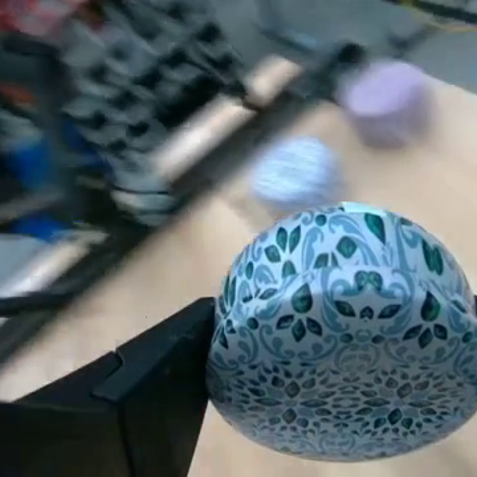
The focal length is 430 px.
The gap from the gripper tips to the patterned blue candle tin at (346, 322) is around 3.4 cm.
